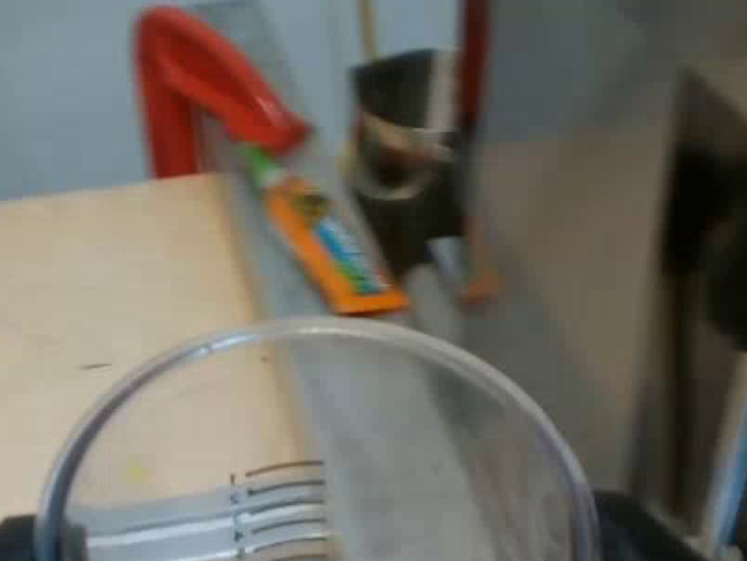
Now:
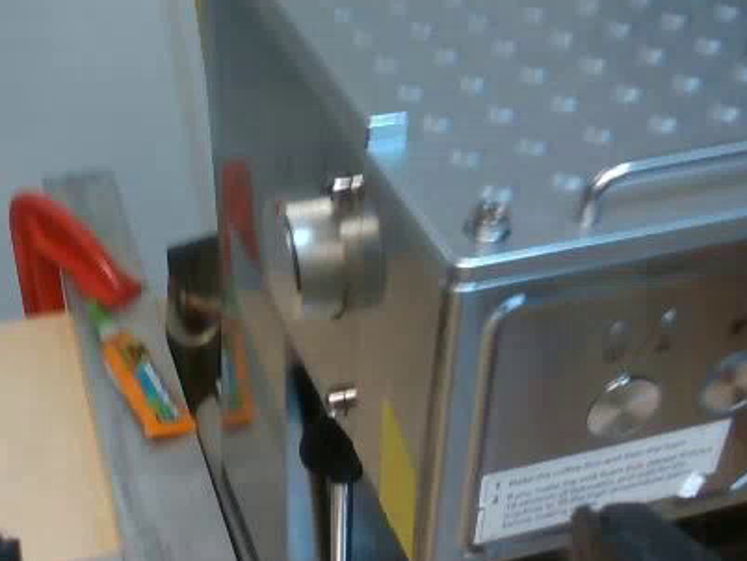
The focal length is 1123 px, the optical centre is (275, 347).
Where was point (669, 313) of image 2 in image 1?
out of view
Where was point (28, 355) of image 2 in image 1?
[159, 224]
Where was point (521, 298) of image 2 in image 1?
out of view
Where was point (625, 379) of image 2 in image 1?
out of view
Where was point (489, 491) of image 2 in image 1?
out of view
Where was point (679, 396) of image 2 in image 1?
out of view
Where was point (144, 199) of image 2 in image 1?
hidden
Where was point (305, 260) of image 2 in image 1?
out of view
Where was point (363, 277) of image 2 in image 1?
out of view
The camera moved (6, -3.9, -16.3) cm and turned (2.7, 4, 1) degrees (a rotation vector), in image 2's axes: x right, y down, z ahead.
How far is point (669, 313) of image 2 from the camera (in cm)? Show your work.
Match in image 1: out of view, so can't triangulate
Estimated depth ≈ 25.9 cm
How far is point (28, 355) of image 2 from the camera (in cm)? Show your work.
Match in image 1: (159, 224)
Lens distortion: small
Without the rotation = (159, 224) rotated by (-2.7, -4, -1) degrees = (78, 279)
Shift in y = 279 − 355 = -76 px
Pixels from centre = 279 − 347 = -68 px
Depth = (focal length × move down − pixels from centre × move ahead) / shift = (1123 × (-3.9) − (-68) × (-16.3)) / (-76) = (-4379.7 − 1108.4) / (-76) = -5488.1 / (-76) = 72.2 cm
